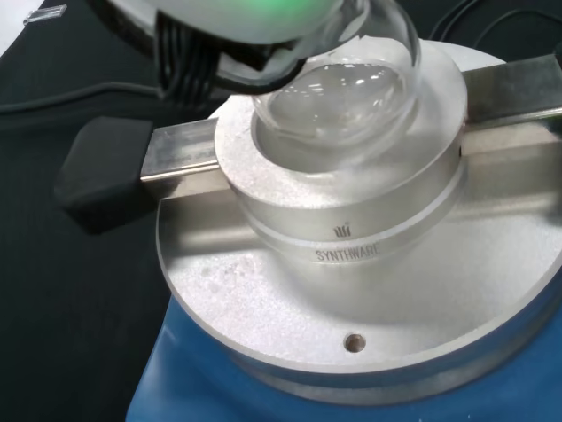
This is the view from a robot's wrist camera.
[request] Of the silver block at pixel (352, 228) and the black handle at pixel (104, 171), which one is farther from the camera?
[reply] The black handle.
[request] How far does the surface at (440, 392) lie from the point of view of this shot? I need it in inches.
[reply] 6.3 inches.
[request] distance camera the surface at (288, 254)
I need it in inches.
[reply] 6.7 inches.
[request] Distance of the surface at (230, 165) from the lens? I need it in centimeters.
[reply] 16.5 centimeters.
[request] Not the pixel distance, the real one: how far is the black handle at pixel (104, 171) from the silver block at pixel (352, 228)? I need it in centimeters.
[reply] 8.8 centimeters.
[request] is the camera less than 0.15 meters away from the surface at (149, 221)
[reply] No.
